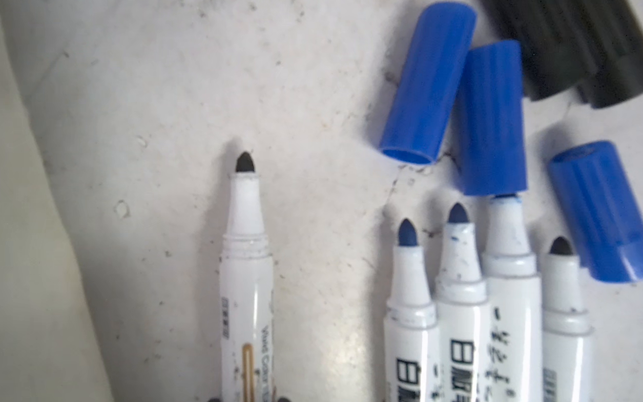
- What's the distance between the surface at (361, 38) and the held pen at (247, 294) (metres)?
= 0.068
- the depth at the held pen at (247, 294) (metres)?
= 0.080
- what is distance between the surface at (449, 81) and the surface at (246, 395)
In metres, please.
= 0.085
